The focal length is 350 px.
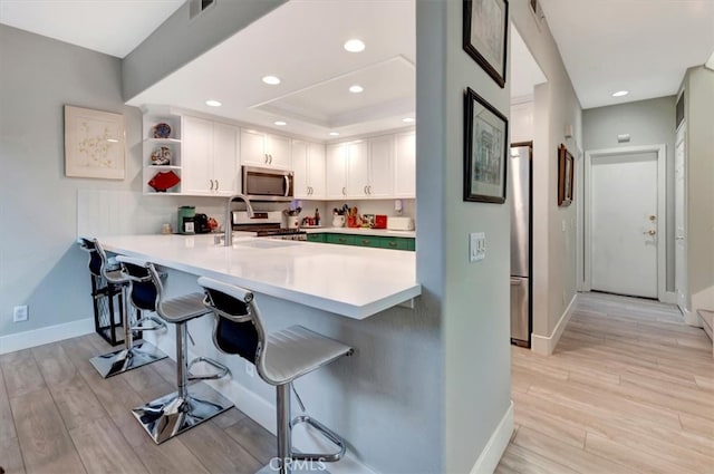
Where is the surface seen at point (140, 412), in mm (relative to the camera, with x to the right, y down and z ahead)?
(-1305, 1054, 2111)

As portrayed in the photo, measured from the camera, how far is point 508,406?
6.37 feet

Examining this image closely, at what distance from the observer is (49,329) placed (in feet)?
10.8

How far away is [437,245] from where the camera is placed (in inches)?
48.5

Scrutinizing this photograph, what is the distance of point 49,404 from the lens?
7.30 ft

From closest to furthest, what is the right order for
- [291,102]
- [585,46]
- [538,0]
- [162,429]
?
[162,429] < [538,0] < [585,46] < [291,102]

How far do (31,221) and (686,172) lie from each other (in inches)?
256

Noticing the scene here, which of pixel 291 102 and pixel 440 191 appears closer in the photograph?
pixel 440 191

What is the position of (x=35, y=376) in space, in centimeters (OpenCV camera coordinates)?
(-238, 103, 260)

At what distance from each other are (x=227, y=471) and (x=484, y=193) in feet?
5.80

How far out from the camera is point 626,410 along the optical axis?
218 cm

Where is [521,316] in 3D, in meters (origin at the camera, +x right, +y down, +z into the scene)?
(1.48, 0.71, 3.16)

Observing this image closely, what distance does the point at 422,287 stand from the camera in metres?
1.28

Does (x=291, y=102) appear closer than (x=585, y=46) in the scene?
No

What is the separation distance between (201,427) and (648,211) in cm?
590

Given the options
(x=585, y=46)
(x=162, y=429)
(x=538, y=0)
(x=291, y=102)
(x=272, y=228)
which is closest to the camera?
(x=162, y=429)

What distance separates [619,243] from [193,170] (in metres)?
5.85

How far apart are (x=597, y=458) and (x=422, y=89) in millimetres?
1972

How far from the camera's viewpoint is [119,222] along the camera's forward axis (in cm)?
362

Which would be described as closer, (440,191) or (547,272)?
(440,191)

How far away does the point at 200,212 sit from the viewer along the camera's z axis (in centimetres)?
425

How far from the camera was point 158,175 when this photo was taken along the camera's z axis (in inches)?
148

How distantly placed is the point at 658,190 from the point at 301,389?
18.0ft
